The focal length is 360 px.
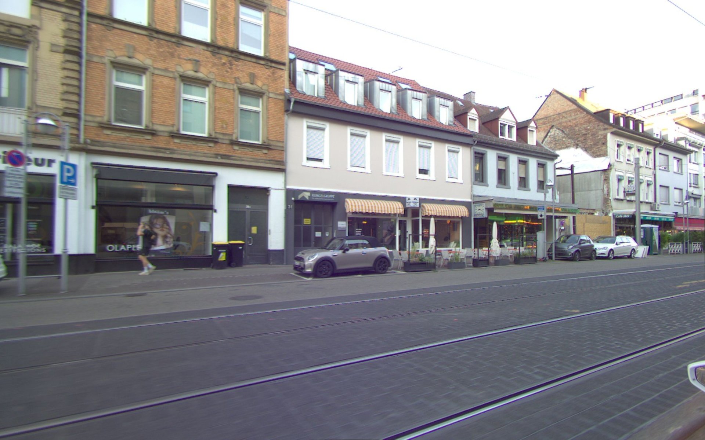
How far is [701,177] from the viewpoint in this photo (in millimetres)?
45312

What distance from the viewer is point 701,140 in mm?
44643

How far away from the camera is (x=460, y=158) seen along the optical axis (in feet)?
74.3

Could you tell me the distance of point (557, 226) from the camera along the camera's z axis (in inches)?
1306

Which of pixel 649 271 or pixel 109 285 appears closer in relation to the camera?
pixel 109 285

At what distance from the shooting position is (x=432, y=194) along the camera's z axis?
839 inches

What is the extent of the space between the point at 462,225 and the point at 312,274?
1298 cm

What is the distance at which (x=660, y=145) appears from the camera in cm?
3800

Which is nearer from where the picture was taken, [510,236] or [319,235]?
[319,235]

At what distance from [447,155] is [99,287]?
1867 centimetres

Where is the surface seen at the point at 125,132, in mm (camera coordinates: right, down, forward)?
(-8535, -3216, 13452)

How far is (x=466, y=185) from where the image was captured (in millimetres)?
22872

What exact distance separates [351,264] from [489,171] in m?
14.6

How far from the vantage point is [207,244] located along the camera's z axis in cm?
1603

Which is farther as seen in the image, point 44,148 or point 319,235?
point 319,235

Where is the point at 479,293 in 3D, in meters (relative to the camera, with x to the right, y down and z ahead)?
(2.74, 1.50, 7.96)

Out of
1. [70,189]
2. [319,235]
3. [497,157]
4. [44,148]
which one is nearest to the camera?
[70,189]

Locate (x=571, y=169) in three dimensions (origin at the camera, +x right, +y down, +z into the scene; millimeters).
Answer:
(20759, -4895, 34674)

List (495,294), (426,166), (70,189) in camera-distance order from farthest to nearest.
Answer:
(426,166) > (70,189) > (495,294)

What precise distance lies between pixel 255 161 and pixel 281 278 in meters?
6.10

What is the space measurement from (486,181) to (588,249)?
23.9 ft

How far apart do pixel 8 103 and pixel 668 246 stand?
41613 millimetres

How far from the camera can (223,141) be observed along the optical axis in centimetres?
1524
